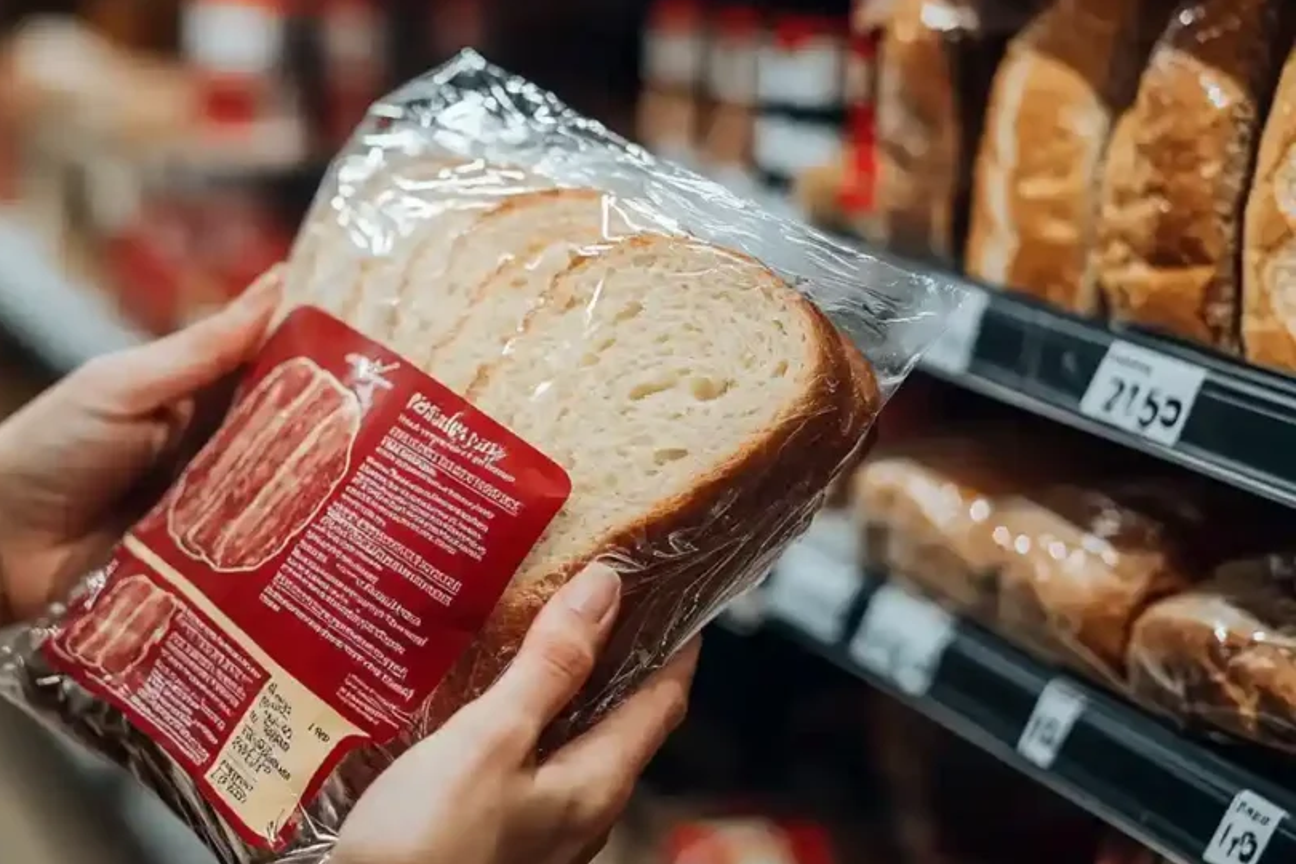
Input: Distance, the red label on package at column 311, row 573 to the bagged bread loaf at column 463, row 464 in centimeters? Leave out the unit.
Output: 6.2
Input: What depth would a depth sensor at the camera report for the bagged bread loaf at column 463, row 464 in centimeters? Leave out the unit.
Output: 78.6
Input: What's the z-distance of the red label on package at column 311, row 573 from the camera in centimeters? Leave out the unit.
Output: 80.2
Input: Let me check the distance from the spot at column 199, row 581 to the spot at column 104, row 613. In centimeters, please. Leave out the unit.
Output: 4.6
